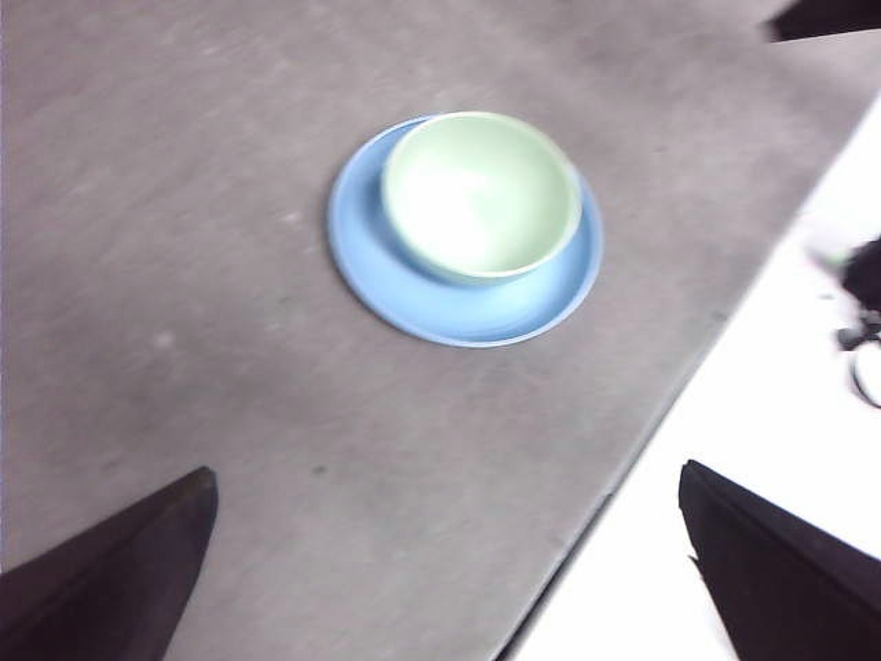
> Compared with the jaws, is the green bowl at [482, 193] on the left or the right?
Right
> Exercise: find the lateral displacement from the fingertips to the blue plate at [460, 316].
Right 0.2 inches
> Tell me how much farther the gripper must advance to line up with the blue plate at [460, 316].
Around 12.6 inches
